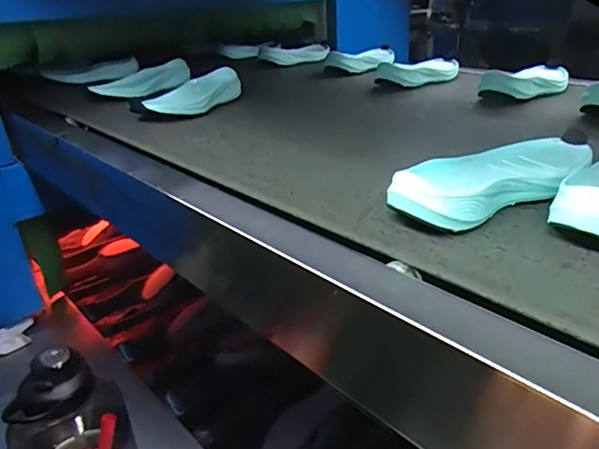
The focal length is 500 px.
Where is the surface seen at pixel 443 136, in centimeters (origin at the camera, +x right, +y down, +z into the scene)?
(18.7, -11.5, 63.8)

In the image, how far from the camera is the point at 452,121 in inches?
27.50

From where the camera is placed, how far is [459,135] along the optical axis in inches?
25.26

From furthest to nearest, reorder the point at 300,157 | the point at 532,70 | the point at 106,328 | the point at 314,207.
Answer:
the point at 106,328
the point at 532,70
the point at 300,157
the point at 314,207

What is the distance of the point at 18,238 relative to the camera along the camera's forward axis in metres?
1.080

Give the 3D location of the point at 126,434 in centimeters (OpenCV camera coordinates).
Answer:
(-23.7, 29.1, 70.6)

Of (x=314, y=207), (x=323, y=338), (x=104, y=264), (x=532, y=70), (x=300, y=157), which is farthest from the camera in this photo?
(x=104, y=264)

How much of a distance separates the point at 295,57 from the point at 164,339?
738mm

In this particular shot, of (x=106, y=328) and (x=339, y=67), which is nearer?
(x=339, y=67)

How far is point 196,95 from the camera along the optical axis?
0.818 m

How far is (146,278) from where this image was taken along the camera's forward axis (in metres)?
1.221

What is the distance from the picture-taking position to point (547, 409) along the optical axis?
1.495 ft

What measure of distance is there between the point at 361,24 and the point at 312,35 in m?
0.142

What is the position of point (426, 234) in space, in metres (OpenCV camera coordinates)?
(0.103, 0.008, 0.399)

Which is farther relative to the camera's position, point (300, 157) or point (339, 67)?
point (339, 67)

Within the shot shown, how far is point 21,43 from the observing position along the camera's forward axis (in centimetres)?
83.5

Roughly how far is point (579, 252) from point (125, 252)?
117.6 centimetres

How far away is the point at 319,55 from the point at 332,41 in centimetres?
6.8

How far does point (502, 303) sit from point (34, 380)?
1.694 ft

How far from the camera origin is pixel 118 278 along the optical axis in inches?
52.34

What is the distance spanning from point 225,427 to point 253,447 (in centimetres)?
6.9

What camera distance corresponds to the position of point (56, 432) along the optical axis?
66.9 cm

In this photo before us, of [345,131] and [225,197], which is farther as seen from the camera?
[345,131]
